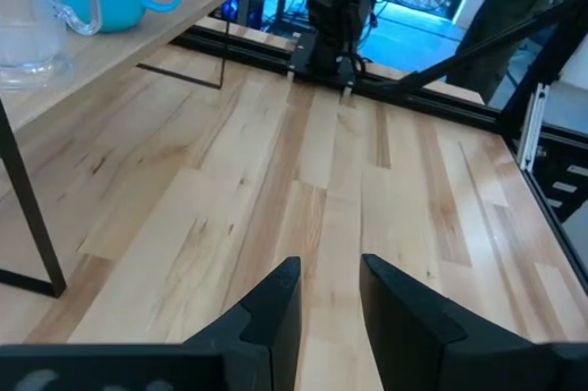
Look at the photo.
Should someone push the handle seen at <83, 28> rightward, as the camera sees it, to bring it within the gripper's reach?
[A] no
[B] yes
[B]
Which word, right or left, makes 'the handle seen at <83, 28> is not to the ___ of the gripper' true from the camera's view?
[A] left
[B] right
[B]
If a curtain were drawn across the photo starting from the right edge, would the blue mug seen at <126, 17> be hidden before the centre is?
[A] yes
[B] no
[B]
